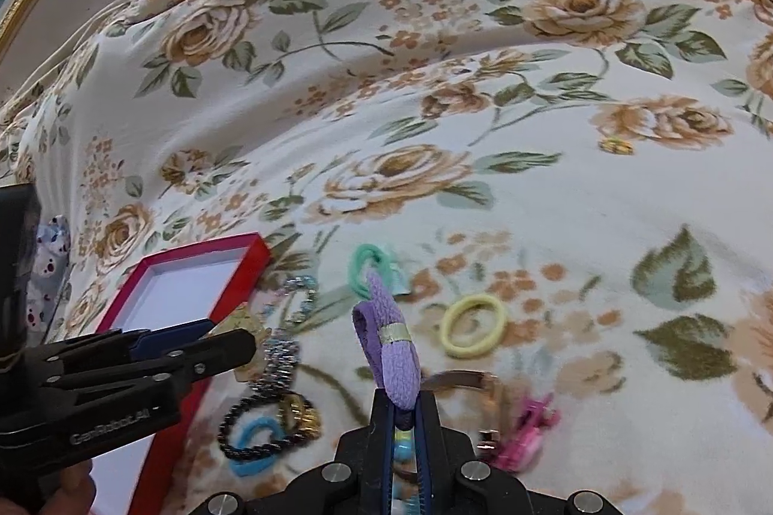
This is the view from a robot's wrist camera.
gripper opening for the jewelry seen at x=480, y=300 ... 4 cm
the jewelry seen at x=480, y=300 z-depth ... 21 cm
